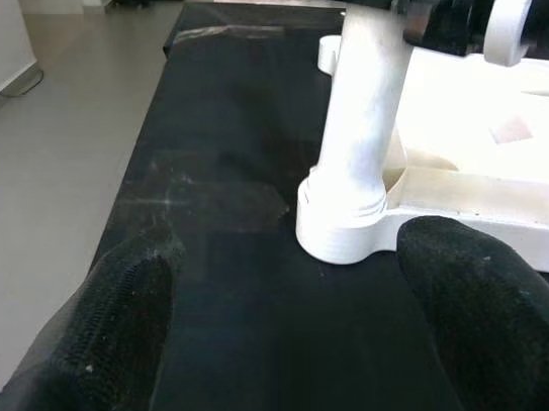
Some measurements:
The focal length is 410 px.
Please tell me the depth of point <344, 200> as seen from the camera. No need to be exact.
Answer: 0.27 m
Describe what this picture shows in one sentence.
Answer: Two dark, fabric-textured gripper fingers reach in from the bottom corners over a scuffed black surface, near a white structure with a round post, with a pale grey floor visible on the left.
Relative to the camera, is the point at <342, 226> farther off than point <168, 268>?
Answer: yes
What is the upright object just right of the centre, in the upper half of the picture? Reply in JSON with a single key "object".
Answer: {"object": "white cylindrical post"}
